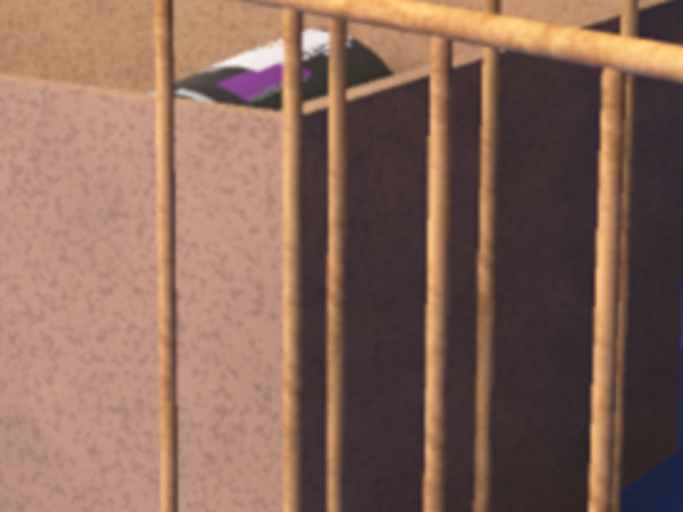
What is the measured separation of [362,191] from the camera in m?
0.634

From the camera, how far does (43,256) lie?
65.1 cm

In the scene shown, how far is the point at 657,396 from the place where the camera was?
2.721 feet

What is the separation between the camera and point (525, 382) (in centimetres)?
73.8

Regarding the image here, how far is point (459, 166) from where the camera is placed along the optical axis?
67.9 cm

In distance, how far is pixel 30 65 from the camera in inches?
38.13

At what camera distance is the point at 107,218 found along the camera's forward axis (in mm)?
635
